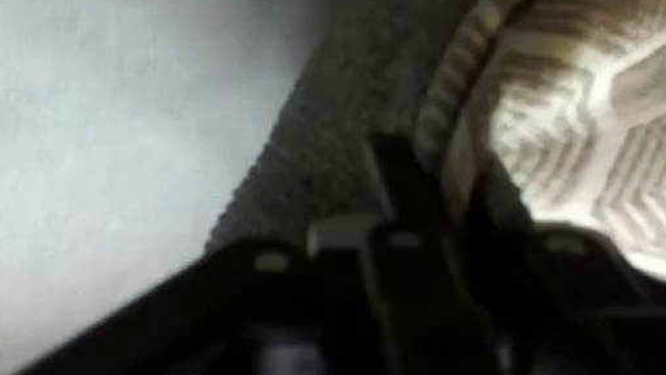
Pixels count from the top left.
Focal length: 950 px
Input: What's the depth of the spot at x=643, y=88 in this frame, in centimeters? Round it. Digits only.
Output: 18
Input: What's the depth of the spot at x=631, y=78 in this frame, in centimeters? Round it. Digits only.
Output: 18
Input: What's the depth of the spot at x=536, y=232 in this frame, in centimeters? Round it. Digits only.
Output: 14
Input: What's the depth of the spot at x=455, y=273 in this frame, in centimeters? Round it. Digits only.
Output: 12
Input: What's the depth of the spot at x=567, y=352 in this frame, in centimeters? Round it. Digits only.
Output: 12
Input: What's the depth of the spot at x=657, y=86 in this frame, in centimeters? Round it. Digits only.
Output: 18
